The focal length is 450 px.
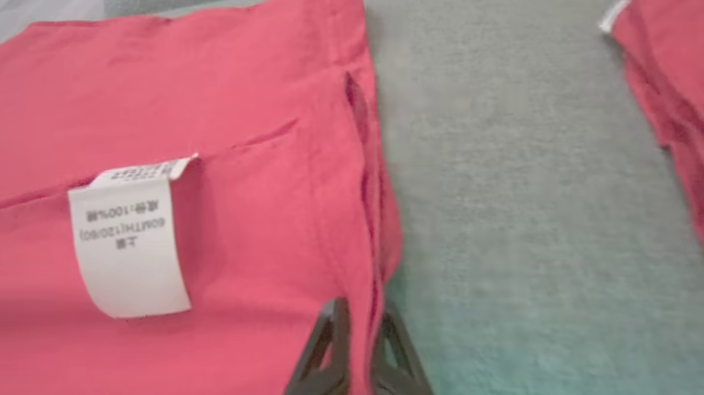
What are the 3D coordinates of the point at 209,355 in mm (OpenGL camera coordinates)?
(-36, -39, -108)

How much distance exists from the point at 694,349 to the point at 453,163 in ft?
0.269

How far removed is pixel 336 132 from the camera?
145 mm

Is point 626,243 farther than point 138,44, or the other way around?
point 138,44

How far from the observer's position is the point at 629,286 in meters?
0.111

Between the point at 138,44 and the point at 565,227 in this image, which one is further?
the point at 138,44

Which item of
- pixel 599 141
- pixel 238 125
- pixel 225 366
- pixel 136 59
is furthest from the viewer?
pixel 136 59

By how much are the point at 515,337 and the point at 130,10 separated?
0.467 m

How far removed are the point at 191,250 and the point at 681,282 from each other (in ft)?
0.418

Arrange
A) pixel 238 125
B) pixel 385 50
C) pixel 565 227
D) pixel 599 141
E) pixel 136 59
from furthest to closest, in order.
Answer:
pixel 136 59
pixel 385 50
pixel 238 125
pixel 599 141
pixel 565 227

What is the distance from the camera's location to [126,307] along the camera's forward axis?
0.115m

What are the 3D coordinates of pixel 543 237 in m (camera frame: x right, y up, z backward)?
(0.053, -0.011, -0.125)

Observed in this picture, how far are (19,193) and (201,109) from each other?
0.072 meters

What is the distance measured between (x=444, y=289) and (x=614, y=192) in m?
0.059

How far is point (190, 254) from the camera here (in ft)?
0.408

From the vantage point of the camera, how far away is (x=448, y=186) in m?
0.142

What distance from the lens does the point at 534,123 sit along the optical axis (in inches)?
6.16

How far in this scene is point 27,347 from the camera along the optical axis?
0.119 meters

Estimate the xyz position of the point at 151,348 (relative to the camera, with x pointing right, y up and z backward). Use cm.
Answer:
(-5.2, -3.9, -11.3)

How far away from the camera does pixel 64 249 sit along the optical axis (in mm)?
136

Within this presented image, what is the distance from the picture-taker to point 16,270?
133 millimetres

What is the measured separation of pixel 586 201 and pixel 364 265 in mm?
72

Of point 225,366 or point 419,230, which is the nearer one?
point 225,366
